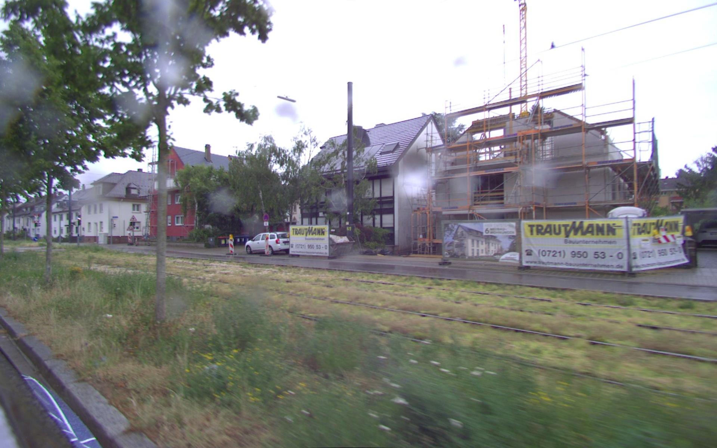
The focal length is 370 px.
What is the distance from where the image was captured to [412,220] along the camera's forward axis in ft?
99.4

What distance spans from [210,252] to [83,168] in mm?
24125

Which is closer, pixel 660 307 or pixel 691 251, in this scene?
pixel 660 307

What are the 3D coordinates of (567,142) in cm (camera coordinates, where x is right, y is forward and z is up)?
(1234, 2142, 447)

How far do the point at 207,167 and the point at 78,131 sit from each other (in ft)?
118

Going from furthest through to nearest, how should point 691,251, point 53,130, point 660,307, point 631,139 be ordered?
point 631,139, point 691,251, point 53,130, point 660,307

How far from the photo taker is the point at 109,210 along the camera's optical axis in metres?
55.7

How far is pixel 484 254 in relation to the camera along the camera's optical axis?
1562 cm

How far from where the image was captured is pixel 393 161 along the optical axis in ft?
93.9

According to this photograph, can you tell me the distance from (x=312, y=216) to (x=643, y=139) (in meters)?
24.9

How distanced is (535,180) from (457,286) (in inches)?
608

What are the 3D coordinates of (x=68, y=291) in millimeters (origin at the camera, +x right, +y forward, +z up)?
(-6113, 8022, -1427)

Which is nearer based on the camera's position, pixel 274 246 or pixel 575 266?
pixel 575 266

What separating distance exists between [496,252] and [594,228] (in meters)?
3.53

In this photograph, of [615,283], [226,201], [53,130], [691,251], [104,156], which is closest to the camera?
[53,130]

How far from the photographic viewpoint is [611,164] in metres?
19.4

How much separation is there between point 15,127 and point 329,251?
15004mm

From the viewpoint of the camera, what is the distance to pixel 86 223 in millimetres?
61602

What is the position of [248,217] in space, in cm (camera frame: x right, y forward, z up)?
(-1154, 4137, 59)

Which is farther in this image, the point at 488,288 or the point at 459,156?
the point at 459,156

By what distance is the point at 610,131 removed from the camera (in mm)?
21242

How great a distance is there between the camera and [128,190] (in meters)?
58.8

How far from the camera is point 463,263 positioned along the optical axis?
16.5m
